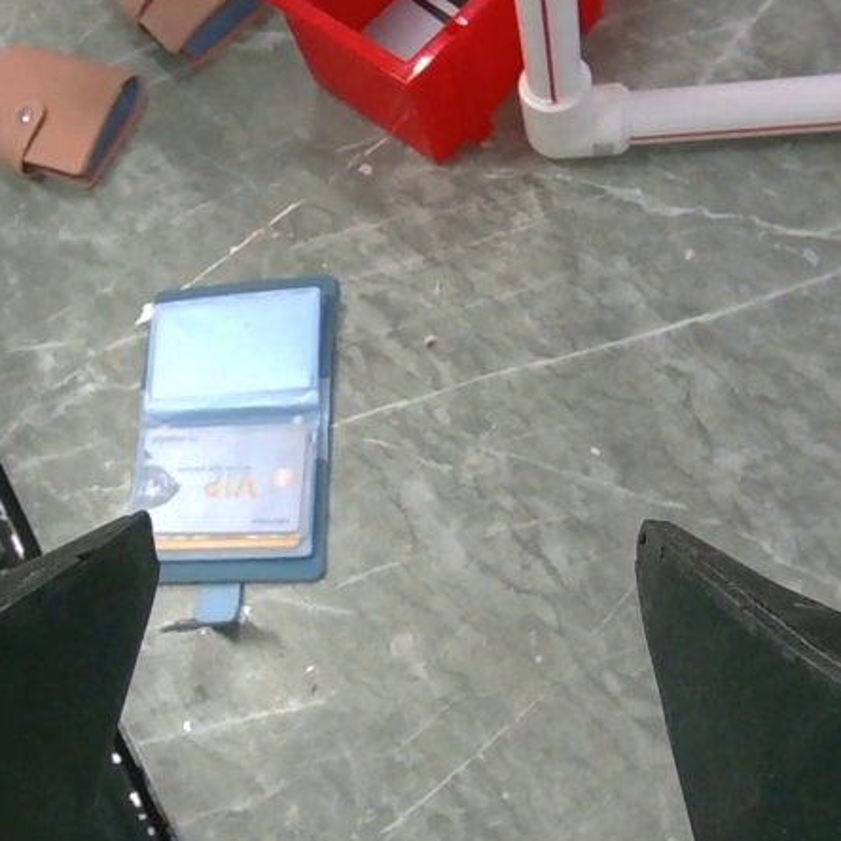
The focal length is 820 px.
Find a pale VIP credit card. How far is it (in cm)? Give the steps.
Pixel: (226, 478)
Edges: (223, 426), (225, 547)
Span in pixels = sqrt((225 - 223)**2 + (547 - 426)**2) = 121 px
Actual span ~ 6.0 cm
Distance = focal length * actual span / span in pixels = 820 * 6.0 / 121 = 40.7 cm
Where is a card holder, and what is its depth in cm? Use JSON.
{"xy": [53, 108], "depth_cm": 48.7}
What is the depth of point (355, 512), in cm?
39.0
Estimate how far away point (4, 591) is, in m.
0.105
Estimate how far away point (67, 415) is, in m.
0.443
